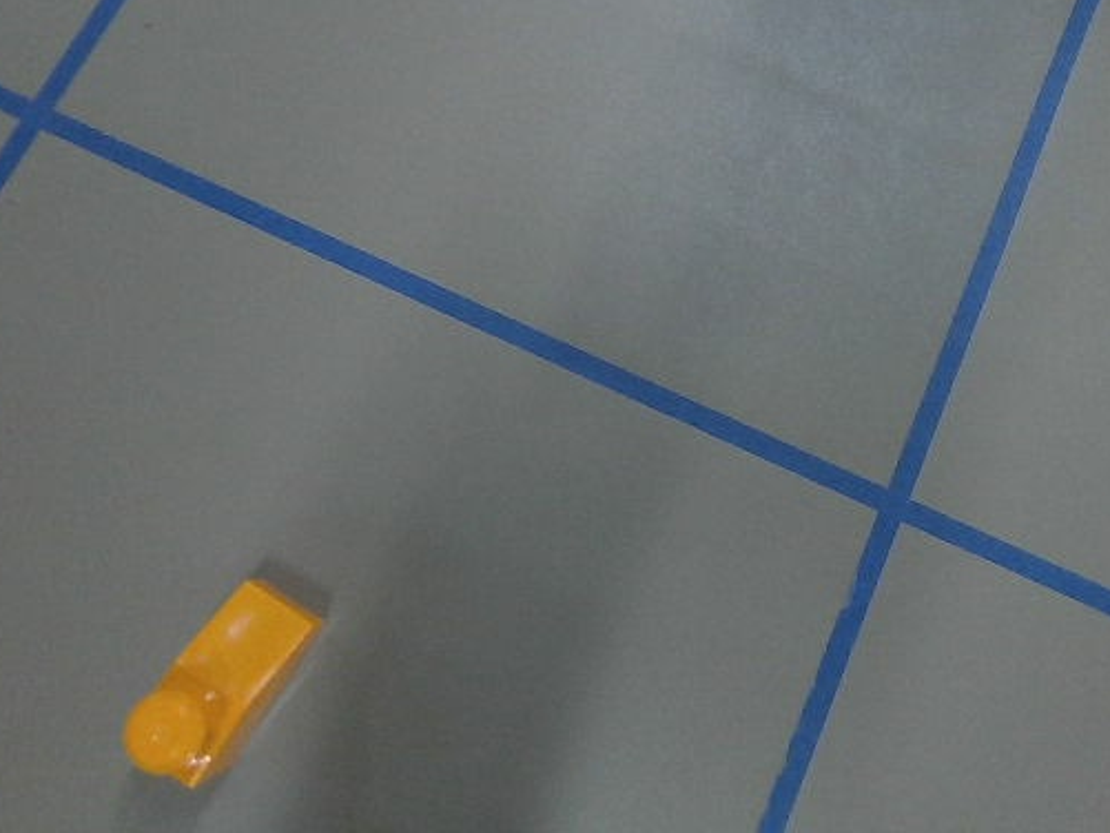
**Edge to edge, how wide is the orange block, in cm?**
3.7 cm

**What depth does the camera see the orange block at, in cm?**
33.9 cm

